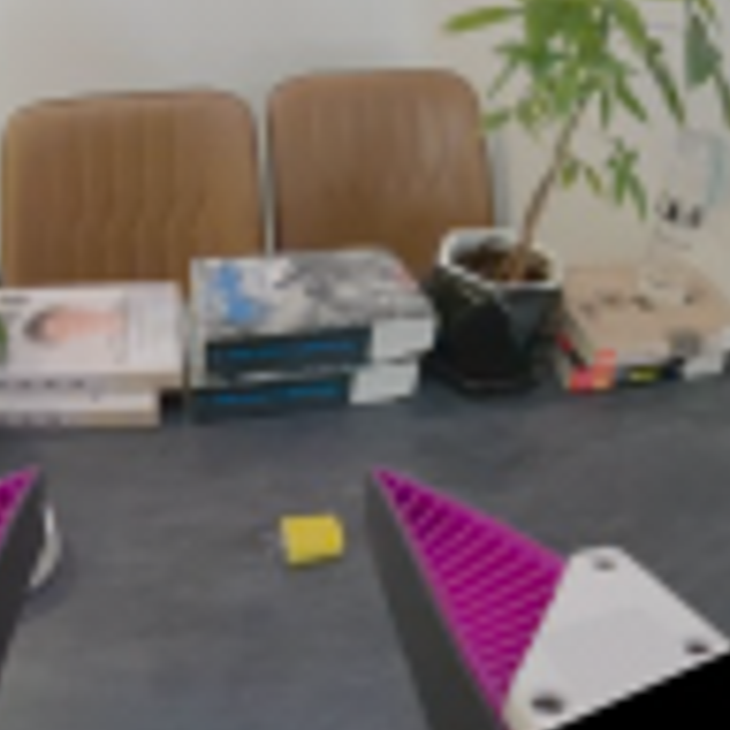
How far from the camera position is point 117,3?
126.7cm

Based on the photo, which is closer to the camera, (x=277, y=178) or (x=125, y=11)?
(x=277, y=178)

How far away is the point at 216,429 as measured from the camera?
22.41 inches

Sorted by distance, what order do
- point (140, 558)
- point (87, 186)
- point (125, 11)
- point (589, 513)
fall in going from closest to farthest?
point (140, 558) < point (589, 513) < point (87, 186) < point (125, 11)

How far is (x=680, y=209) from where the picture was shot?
0.627 m

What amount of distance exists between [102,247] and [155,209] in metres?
0.108

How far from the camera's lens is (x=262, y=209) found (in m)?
1.027

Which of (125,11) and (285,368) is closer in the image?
(285,368)

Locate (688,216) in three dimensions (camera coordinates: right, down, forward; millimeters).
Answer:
(348, -130, 626)

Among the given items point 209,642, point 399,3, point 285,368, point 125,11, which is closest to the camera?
point 209,642

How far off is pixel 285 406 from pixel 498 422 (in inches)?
7.67

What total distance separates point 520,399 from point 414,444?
0.415ft

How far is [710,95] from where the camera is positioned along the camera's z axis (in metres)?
0.653

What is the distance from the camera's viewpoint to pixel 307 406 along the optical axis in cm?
60.1

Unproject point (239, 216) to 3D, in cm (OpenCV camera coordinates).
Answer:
(-19.6, -23.3, 102.0)

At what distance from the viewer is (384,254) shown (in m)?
0.672

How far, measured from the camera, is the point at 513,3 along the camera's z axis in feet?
3.624

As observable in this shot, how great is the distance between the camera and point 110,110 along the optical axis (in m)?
0.898

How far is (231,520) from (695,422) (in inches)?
17.82

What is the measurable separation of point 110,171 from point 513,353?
0.684 metres

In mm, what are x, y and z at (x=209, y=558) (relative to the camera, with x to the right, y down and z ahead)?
(-104, 143, 460)

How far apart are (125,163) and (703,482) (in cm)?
89.5
